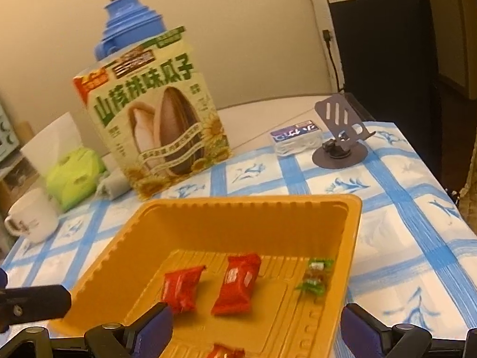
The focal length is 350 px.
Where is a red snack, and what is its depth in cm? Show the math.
Location: (240, 276)
Endpoints: (223, 281), (252, 288)
Size in pixels = √((252 - 223)² + (288 - 281)²) = 30 px
True size ≈ 2.9 cm
Depth = focal length · true size / size in pixels = 350 · 2.9 / 30 = 33.8 cm
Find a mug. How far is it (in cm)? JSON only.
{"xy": [33, 217], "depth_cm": 55.7}
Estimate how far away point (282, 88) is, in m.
1.179
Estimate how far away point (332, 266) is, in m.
0.335
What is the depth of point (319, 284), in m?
0.322
